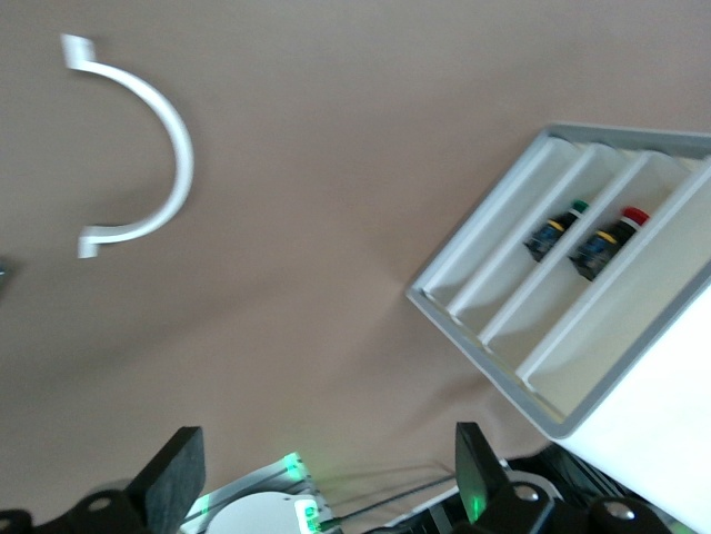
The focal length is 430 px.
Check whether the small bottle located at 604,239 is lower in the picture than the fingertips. no
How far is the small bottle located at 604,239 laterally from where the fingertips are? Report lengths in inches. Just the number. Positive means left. -9.8
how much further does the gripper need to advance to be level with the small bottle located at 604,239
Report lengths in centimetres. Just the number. 25.7
